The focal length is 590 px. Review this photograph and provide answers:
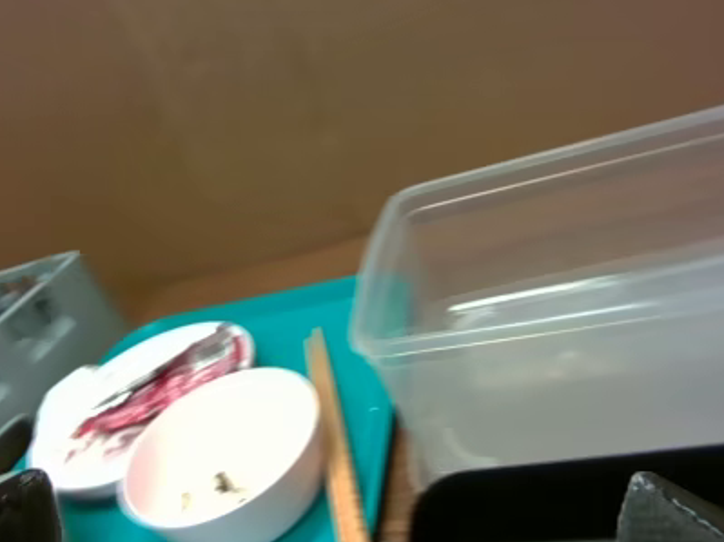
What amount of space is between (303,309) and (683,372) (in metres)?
0.340

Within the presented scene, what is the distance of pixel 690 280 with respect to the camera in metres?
0.370

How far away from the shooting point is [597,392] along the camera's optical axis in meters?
0.262

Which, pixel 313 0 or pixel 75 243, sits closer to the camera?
pixel 313 0

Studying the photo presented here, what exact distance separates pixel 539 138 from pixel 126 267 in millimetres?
502

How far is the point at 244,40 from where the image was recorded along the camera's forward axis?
559 millimetres

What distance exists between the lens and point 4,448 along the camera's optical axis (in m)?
0.453

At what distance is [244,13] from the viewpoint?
21.49 inches

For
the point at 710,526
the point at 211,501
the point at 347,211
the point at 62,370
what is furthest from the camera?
the point at 347,211

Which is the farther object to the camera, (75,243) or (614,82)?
(75,243)

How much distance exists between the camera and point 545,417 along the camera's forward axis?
27.8 centimetres

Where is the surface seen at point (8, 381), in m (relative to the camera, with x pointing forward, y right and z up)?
(0.466, -0.290, -0.091)

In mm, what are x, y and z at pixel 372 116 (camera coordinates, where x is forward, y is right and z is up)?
(581, 10, 150)

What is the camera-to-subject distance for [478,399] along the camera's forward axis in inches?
10.78

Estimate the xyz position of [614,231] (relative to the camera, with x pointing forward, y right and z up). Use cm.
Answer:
(40.6, 17.0, 2.7)

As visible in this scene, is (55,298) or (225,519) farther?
(55,298)

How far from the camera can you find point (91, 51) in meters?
0.586

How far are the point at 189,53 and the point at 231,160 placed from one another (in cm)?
11.2

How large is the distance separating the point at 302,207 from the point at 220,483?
0.358 meters

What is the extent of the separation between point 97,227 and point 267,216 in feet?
0.719

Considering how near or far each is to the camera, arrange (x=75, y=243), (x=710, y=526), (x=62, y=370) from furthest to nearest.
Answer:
(x=75, y=243) → (x=62, y=370) → (x=710, y=526)

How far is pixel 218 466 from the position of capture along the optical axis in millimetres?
363

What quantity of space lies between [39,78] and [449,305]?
1.624 feet
